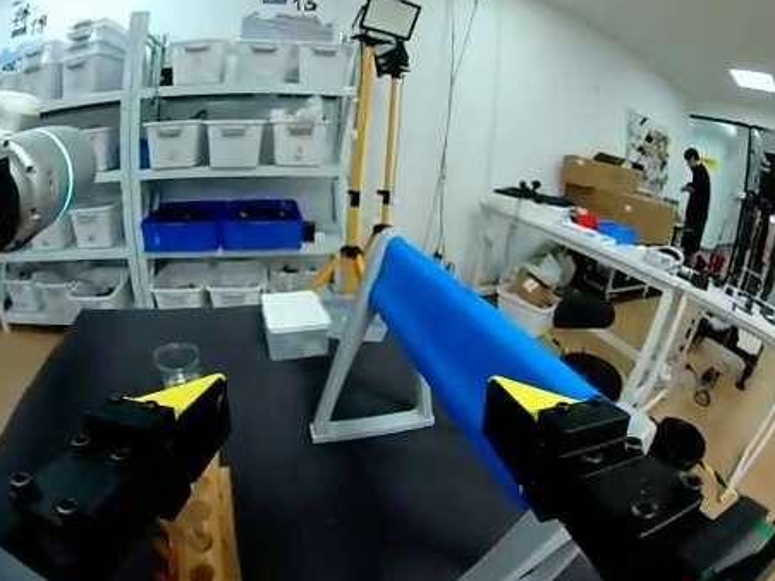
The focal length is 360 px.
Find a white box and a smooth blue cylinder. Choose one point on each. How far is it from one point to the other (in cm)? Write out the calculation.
White box: pixel (296, 320), depth ≈ 58.6 cm
Smooth blue cylinder: pixel (456, 344), depth ≈ 21.6 cm
Offset across the image ≈ 17.3 cm
Depth offset = 58.6 - 21.6 = 37.0 cm
Distance = √(offset across the image² + depth offset²) = √(17.3² + 37.0²) = 40.8 cm
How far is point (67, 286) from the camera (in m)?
1.539
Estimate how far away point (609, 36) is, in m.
2.691
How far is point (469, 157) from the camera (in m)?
2.636
